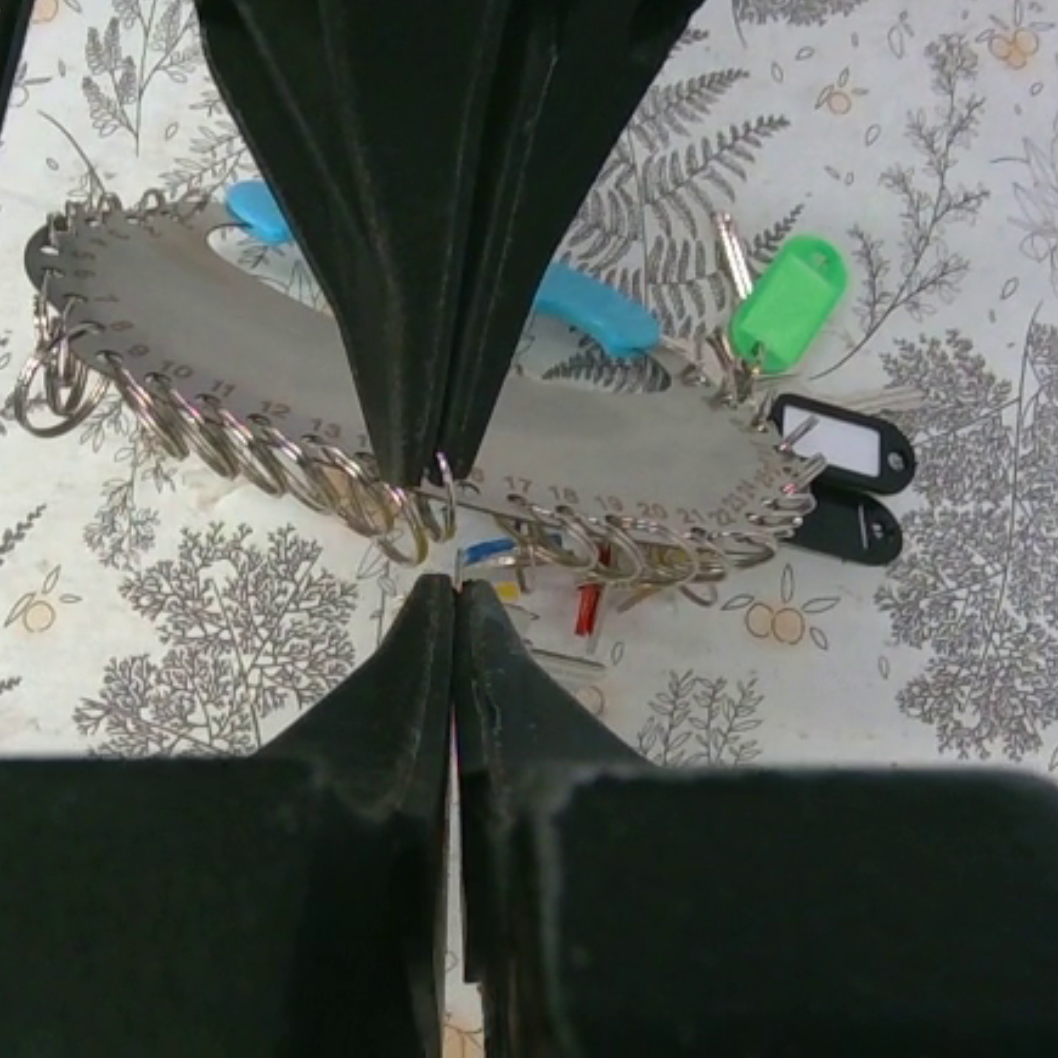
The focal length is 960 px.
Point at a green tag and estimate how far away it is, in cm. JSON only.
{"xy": [801, 290], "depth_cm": 26.3}
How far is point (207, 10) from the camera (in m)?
0.132
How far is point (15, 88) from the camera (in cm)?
26.3
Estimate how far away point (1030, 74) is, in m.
0.301
